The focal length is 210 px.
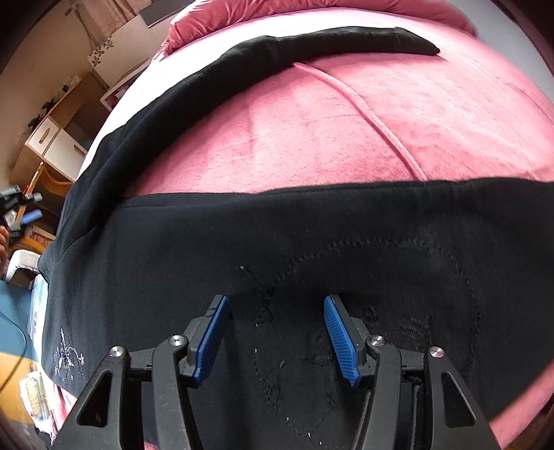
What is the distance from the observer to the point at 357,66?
22.0 centimetres

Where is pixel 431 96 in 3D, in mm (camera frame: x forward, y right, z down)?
(170, 183, -158)

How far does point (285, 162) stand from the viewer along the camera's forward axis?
0.17m

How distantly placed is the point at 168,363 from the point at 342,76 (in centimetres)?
30.6

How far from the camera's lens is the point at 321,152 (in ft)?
0.54

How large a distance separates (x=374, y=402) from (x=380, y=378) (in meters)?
0.01

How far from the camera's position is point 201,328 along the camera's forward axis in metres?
0.09

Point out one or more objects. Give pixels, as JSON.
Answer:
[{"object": "pink bed cover", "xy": [346, 131]}]

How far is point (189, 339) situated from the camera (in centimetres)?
7.5

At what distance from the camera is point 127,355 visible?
0.06 meters

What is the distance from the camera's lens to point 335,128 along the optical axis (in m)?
0.17

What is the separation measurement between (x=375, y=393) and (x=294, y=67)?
326 millimetres

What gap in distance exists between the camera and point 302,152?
168 mm

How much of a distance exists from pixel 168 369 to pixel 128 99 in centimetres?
78.6

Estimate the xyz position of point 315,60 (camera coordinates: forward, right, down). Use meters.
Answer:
(0.239, 0.056, -0.240)
